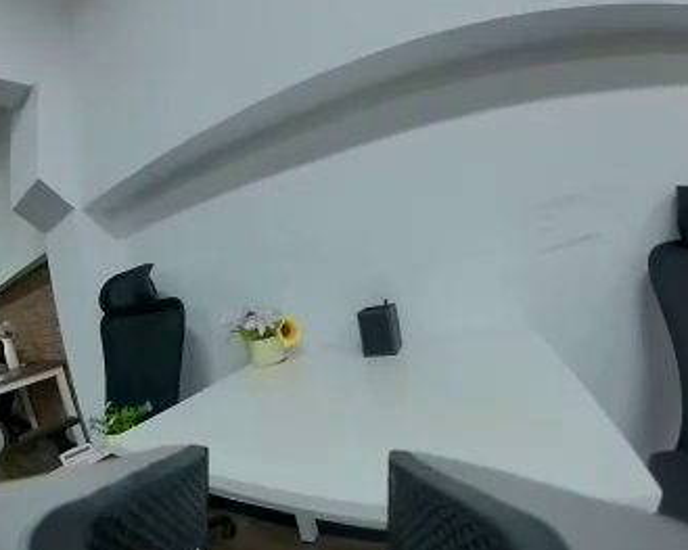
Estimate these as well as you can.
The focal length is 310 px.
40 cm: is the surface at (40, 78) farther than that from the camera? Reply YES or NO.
YES

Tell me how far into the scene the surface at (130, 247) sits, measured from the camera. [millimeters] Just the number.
1179

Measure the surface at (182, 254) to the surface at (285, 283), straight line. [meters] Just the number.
0.449

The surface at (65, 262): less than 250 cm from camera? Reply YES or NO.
YES

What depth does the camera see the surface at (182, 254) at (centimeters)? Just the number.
108.6

